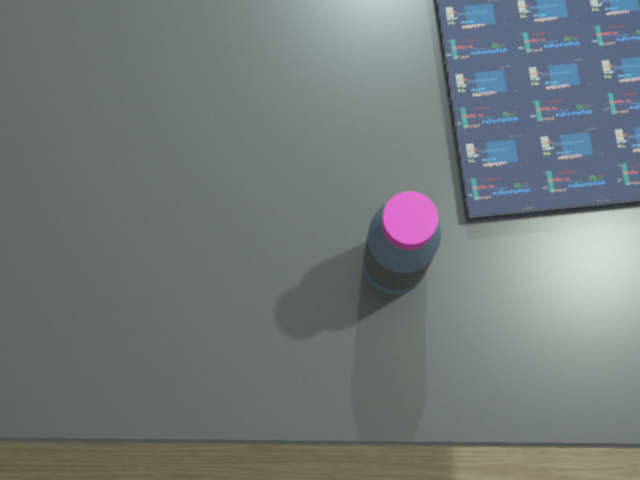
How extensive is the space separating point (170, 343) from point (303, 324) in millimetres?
87

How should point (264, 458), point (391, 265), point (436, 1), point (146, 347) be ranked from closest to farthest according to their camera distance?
point (391, 265) < point (146, 347) < point (436, 1) < point (264, 458)

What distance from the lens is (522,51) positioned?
26.03 inches

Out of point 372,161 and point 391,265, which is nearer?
point 391,265

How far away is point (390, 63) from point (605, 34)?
0.148 meters

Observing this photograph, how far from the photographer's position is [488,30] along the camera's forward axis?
2.182 feet

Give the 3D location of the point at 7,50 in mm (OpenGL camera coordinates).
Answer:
(-218, 132, -674)

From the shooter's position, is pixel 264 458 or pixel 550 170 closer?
pixel 550 170

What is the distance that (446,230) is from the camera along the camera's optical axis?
0.643m

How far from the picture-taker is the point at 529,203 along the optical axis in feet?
2.081

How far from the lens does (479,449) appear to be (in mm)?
1260

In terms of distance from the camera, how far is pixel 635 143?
0.645m

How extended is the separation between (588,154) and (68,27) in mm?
368

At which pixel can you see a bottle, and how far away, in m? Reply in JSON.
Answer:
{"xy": [401, 243], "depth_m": 0.528}

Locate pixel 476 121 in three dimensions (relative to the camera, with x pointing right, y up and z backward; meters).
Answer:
(0.105, 0.079, -0.648)

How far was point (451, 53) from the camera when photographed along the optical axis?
2.167 feet

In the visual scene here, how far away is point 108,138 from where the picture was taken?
65.9 cm

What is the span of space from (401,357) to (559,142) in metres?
0.178
